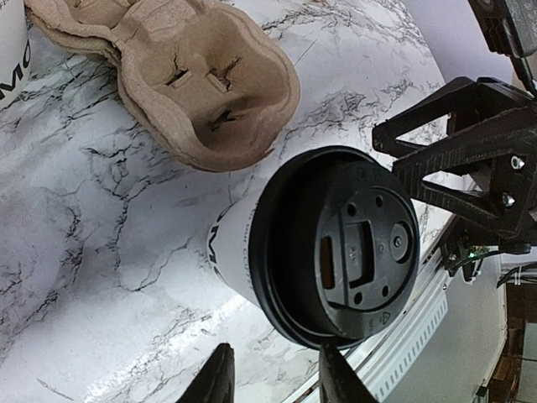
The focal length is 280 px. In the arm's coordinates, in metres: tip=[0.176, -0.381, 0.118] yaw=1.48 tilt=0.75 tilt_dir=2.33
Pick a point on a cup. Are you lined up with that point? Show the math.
Cup: pixel (317, 248)
Where the gripper would land if lowered straight down: (194, 299)
Offset right in the image ≈ 0.007 m
Offset up in the image ≈ 0.039 m
Image right, in the arm's axes = (cos(yaw), sin(yaw)) = (cos(1.48), sin(1.48)) = (0.091, 0.996)
Image up, in the arm's axes = (-sin(yaw), cos(yaw)) = (-0.996, 0.091)
Move = offset right * image right + offset up * image up = 0.007 * (0.091, 0.996) + 0.039 * (-0.996, 0.091) = (-0.038, 0.011) m
Goal = tip + move = (0.176, -0.381) + (-0.038, 0.011) = (0.138, -0.370) m
Distance to move = sqrt((-0.038)^2 + 0.011^2) = 0.040 m
Lined up (within 0.02 m)? 0.040 >= 0.02, so no
